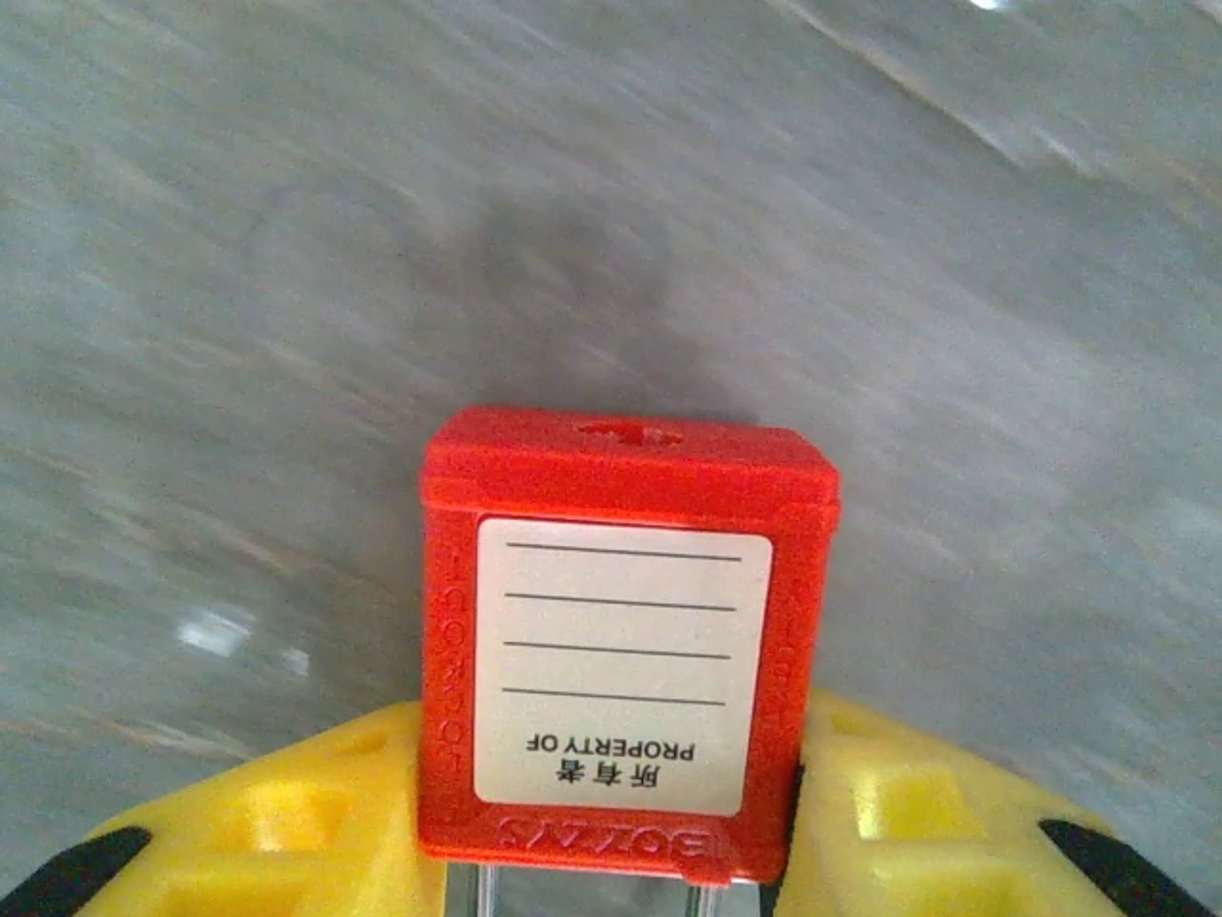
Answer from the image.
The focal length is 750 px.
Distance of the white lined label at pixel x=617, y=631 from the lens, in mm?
It's 72 millimeters away.

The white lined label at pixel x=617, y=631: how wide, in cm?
roughly 2.7 centimeters

